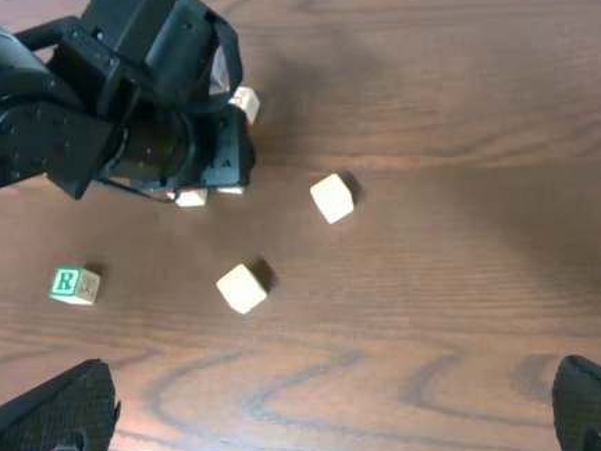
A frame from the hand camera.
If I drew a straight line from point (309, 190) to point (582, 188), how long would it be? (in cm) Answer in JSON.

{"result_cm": 26.1}

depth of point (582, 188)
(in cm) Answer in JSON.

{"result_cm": 40.5}

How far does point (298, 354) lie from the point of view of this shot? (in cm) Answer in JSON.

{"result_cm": 40.7}

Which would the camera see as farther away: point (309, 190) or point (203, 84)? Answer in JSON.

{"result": "point (309, 190)"}

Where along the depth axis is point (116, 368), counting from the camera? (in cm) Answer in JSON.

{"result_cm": 44.1}

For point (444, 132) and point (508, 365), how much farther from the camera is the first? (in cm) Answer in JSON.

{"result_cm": 9.4}

